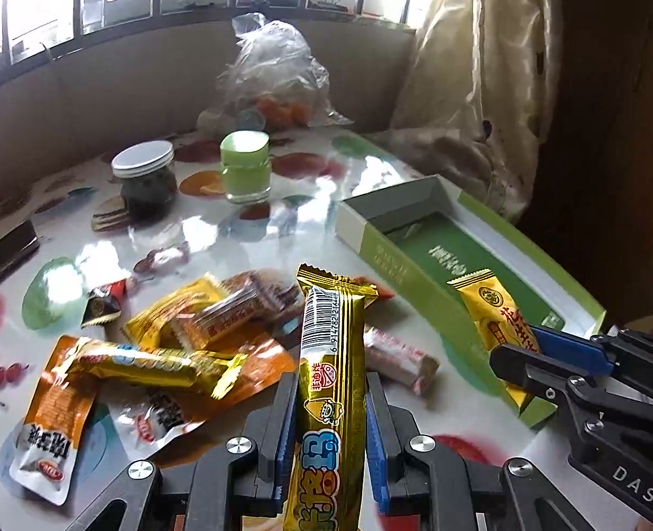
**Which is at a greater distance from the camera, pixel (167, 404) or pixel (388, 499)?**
pixel (167, 404)

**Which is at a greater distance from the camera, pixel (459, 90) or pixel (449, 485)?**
pixel (459, 90)

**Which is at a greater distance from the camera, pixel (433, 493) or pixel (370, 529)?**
pixel (370, 529)

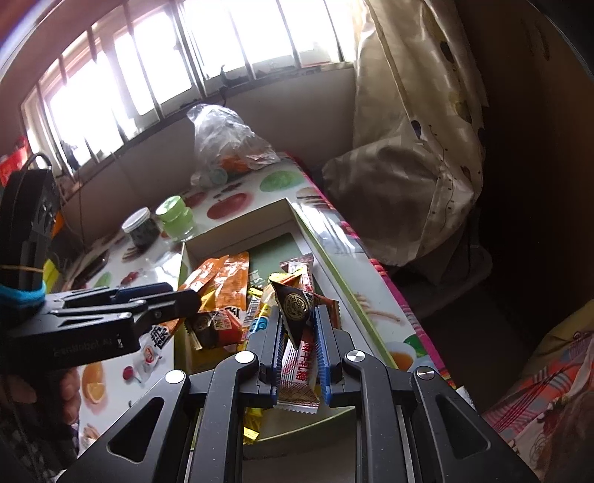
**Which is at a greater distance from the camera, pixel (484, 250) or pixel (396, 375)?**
pixel (484, 250)

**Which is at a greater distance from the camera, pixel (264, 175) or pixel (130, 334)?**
pixel (264, 175)

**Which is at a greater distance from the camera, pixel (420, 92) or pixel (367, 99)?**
pixel (367, 99)

